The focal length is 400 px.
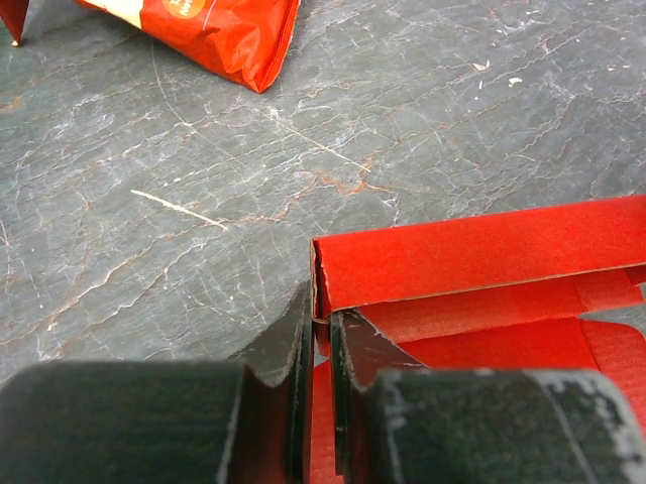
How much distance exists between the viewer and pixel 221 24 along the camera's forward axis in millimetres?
252

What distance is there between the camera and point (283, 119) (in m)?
0.257

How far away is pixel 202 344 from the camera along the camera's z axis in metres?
0.192

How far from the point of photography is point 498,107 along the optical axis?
251 mm

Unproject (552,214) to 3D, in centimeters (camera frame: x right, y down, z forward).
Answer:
(6.8, -0.9, 11.9)

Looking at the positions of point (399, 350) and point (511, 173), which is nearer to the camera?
point (399, 350)

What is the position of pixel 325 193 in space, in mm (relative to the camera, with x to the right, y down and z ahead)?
(-2, -29, 228)

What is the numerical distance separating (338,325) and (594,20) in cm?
31.7

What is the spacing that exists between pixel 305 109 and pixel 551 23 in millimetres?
193

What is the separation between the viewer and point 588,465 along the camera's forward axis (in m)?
0.029

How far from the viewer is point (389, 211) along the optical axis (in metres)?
0.220

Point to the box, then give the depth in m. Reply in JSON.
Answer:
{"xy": [475, 257], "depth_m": 0.112}

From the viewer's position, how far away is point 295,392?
0.293 ft

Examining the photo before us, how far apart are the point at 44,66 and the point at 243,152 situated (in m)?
0.187

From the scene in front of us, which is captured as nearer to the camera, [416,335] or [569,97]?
[416,335]

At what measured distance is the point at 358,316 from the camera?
0.110 metres

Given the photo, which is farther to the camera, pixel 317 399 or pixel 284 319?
pixel 317 399

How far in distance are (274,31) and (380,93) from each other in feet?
0.280
